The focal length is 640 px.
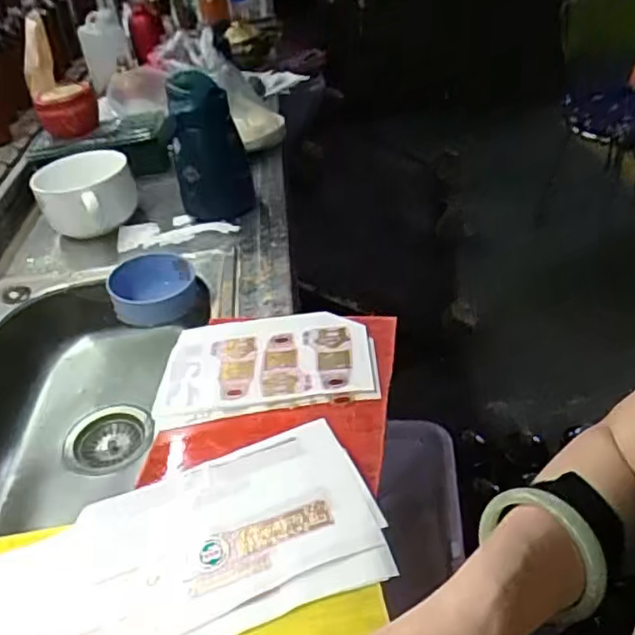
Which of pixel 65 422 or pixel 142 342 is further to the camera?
pixel 142 342

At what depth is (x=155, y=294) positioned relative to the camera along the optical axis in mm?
894

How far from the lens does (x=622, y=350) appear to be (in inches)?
74.85

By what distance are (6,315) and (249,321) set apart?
14.07 inches

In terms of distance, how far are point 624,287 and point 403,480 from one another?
1126mm

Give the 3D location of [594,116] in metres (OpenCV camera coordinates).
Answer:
(0.906, -0.658, 2.086)

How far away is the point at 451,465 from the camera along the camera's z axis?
110.2cm

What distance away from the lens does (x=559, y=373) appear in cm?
185.8

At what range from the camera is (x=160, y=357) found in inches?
33.33

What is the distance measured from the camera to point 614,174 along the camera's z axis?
2082 millimetres

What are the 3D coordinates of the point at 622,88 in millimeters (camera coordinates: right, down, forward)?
(1035, -777, 2168)

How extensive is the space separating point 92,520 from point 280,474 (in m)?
0.160

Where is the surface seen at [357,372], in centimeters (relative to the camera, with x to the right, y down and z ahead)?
(4.0, 5.6, 65.1)

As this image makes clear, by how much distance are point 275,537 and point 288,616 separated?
6.2cm

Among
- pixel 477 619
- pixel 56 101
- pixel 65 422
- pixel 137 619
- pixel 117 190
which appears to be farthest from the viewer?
pixel 56 101

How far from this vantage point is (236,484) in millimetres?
541

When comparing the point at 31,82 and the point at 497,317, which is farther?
the point at 497,317

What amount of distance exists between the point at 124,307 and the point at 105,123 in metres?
0.526

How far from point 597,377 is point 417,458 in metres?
0.924

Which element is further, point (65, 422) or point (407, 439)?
point (407, 439)

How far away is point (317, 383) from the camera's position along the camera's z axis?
2.097 ft

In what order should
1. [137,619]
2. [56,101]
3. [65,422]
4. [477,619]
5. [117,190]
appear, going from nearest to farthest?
[477,619]
[137,619]
[65,422]
[117,190]
[56,101]

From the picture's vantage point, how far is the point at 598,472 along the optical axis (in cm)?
37.9
